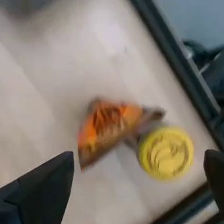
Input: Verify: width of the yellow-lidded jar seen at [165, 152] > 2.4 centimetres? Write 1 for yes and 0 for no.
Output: 1
